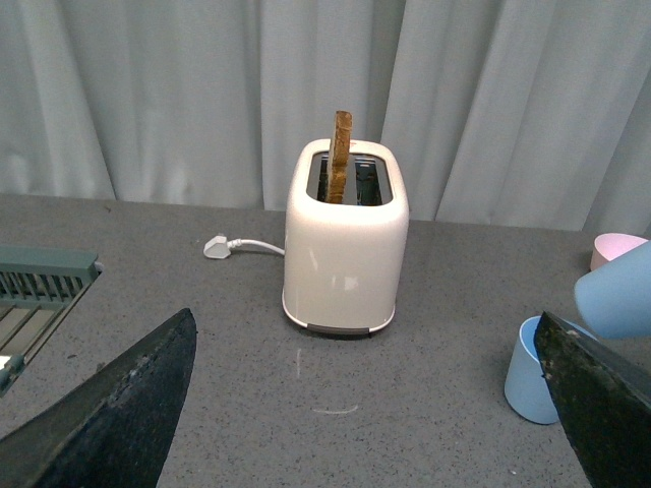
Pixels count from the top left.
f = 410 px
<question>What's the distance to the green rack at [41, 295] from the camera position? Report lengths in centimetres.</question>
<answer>58.7</answer>
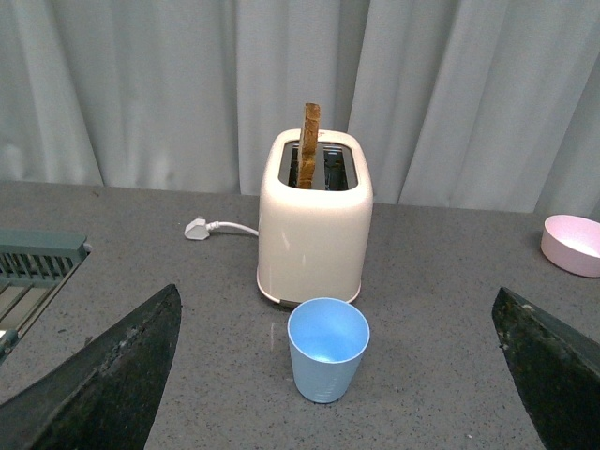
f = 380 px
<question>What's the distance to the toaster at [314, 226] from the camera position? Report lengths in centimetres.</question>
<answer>40.5</answer>
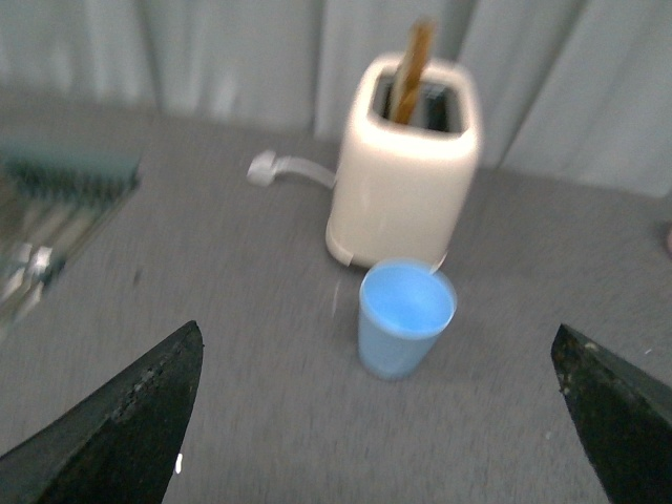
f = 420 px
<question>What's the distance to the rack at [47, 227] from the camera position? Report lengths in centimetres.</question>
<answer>52.1</answer>
